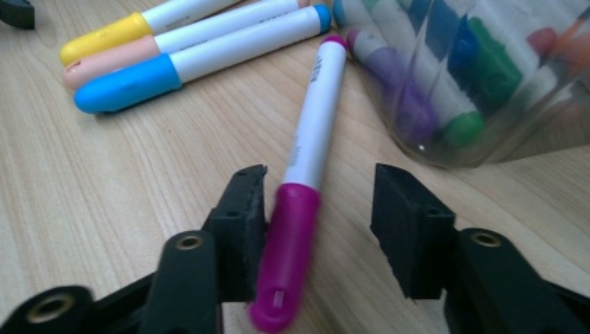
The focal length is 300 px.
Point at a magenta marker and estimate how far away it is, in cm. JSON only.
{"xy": [290, 237], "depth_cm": 8.8}
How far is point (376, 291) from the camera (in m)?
0.103
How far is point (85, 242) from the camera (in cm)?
11.5
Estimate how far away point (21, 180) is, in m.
0.131
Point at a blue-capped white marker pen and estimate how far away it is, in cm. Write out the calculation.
Position in the image: (155, 77)
Endpoints: (198, 45), (208, 73)
Apparent size = √((208 - 198)² + (73 - 45)²) = 30 px
Physical size ≈ 1.4 cm
Distance = focal length · physical size / apparent size = 300 · 1.4 / 30 = 14.0 cm
